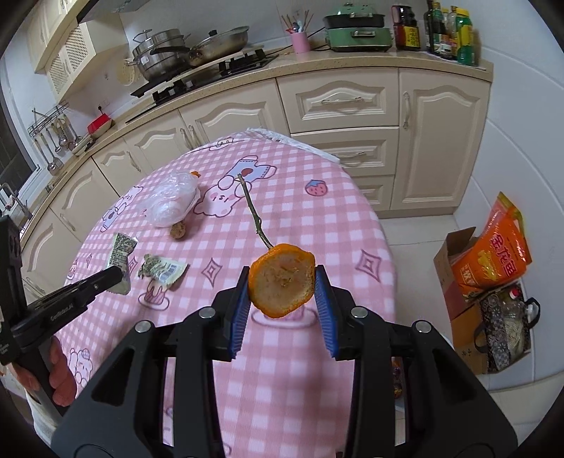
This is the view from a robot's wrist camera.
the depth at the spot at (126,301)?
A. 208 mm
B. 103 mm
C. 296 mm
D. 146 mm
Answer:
A
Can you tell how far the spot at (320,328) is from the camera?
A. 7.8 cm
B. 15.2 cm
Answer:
B
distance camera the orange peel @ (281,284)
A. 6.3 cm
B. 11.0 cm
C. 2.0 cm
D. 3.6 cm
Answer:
B
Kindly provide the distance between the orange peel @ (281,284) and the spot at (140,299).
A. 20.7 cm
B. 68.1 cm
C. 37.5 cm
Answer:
A
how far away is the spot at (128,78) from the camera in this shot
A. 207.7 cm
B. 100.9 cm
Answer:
B
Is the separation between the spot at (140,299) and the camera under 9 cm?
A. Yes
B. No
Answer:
B
